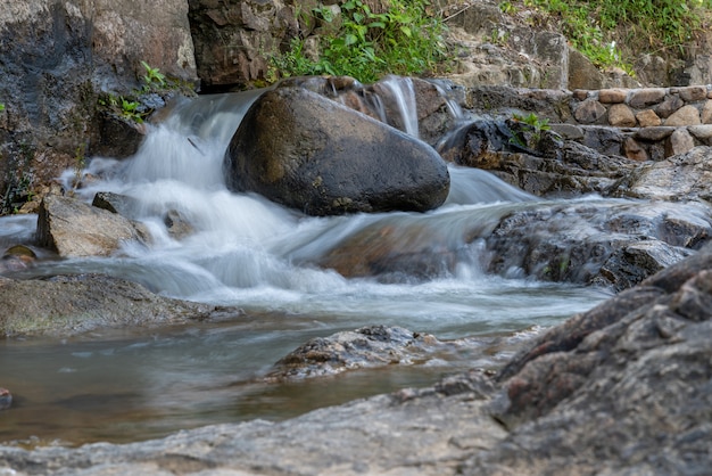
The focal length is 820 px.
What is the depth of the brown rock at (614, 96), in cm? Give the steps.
Opposite edges: (597, 96), (626, 96)
True span ≈ 34.0 cm
Span in pixels = 626 − 597 = 29 px
Distance = focal length × true span / span in pixels = 820 × 34.0 / 29 = 961.4 cm
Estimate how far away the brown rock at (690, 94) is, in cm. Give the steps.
Opposite edges: (679, 95), (707, 91)
True span ≈ 32.3 cm
Span in pixels = √((707 − 679)² + (95 − 91)²) = 28 px
Distance = focal length × true span / span in pixels = 820 × 32.3 / 28 = 945.9 cm
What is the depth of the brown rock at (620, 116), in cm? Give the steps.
Opposite edges: (607, 117), (635, 117)
True span ≈ 32.4 cm
Span in pixels = 635 − 607 = 28 px
Distance = focal length × true span / span in pixels = 820 × 32.4 / 28 = 948.9 cm
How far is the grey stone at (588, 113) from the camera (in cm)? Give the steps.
Opposite edges: (574, 111), (606, 111)
True span ≈ 38.3 cm
Span in pixels = 606 − 574 = 32 px
Distance = focal length × true span / span in pixels = 820 × 38.3 / 32 = 981.4 cm
